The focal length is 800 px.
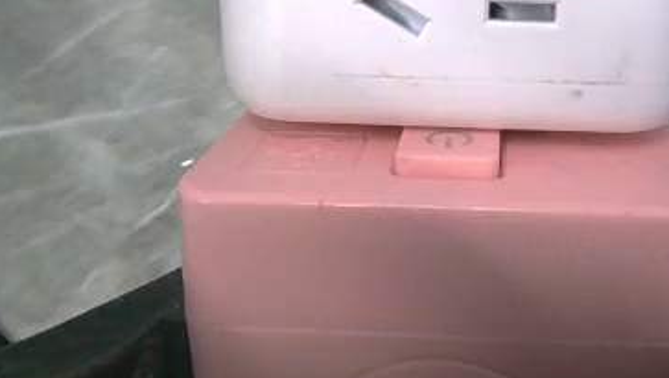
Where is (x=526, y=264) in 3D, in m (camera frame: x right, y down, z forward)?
(0.021, 0.008, 0.085)

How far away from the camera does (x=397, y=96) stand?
0.299ft

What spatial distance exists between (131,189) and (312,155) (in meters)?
0.115

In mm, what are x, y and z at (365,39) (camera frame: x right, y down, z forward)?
(4, -17, 89)

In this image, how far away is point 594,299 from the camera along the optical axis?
85 mm

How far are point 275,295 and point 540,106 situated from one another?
36 millimetres

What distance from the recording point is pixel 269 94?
9.4 centimetres

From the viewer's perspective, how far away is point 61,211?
0.207m

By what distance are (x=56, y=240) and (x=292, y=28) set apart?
13.6cm

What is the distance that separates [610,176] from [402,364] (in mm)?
32

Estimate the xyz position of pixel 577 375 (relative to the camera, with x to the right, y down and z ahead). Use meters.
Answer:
(0.028, 0.021, 0.089)

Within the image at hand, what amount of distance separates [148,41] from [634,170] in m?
0.134

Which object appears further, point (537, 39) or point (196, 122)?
point (196, 122)

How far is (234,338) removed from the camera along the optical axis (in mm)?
94

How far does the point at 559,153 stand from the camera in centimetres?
9.2

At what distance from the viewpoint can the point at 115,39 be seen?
7.65 inches

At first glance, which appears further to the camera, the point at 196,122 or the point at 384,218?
the point at 196,122

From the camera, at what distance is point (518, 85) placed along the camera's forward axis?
0.088 meters

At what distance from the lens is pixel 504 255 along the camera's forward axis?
0.085 meters

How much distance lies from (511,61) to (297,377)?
43 mm
